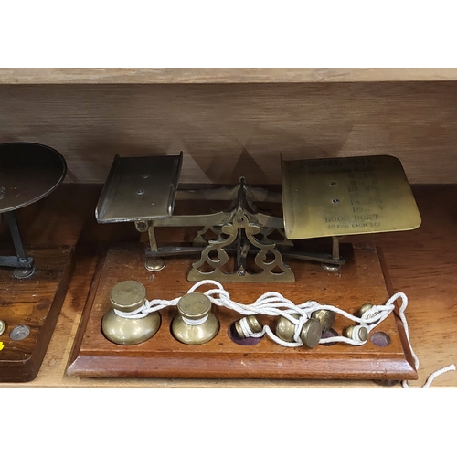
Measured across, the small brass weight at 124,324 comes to 3.8 cm.
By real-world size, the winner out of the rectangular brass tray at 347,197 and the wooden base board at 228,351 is the wooden base board.
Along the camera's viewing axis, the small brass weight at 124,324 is 59.9 cm out.
